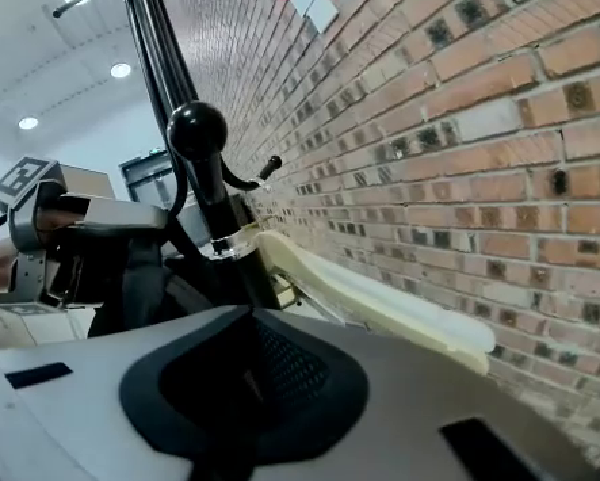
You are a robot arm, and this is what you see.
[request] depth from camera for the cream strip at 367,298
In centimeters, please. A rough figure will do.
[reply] 19 cm.
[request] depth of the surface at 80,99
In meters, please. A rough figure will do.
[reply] 2.81 m.
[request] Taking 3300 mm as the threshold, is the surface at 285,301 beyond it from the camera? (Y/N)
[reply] N.
